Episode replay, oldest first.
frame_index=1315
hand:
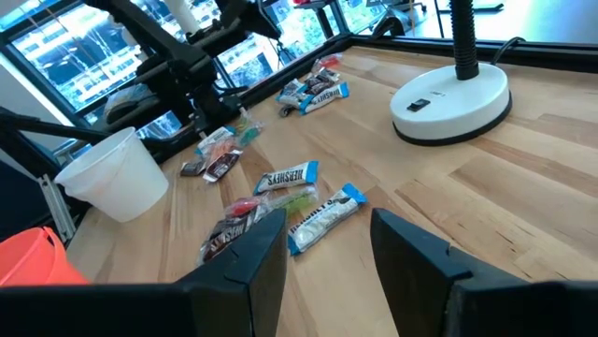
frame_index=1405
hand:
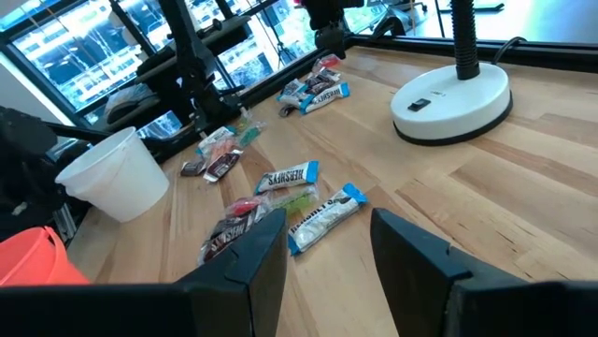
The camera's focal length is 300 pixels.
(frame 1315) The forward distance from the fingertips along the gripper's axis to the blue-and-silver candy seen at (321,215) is 0.167 m.
